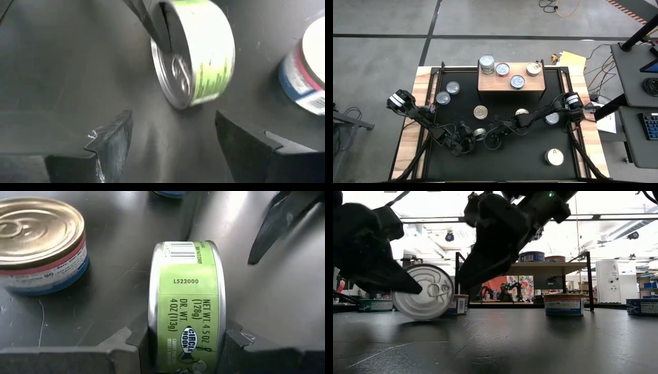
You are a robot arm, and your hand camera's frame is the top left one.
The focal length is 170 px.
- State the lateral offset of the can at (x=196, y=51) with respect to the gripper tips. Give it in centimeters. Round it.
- 1 centimeter to the right
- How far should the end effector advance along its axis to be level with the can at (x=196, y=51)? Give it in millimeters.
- 6 millimeters
